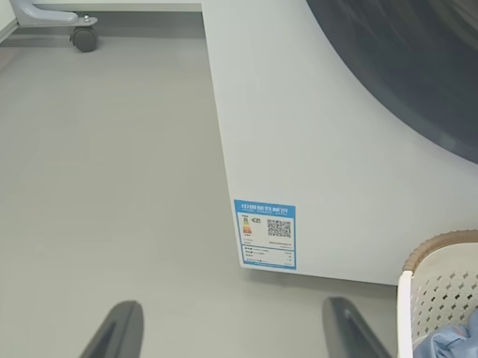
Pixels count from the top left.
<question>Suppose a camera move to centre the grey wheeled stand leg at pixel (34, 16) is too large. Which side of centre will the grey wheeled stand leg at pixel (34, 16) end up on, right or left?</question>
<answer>right</answer>
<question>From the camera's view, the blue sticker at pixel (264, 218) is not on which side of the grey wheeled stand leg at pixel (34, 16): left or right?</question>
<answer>left</answer>
